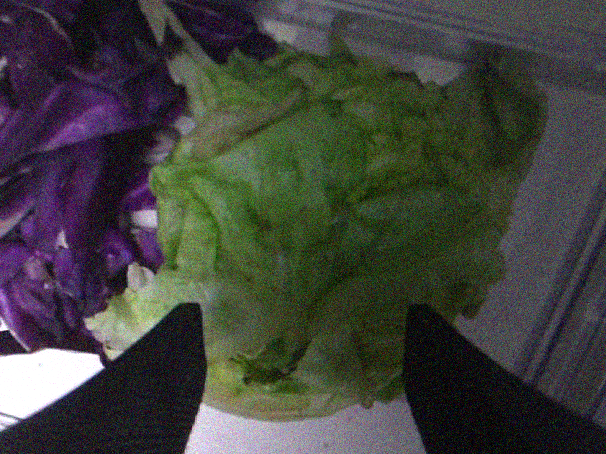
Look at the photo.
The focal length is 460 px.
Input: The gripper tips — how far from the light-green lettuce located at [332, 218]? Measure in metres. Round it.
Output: Roughly 0.03 metres
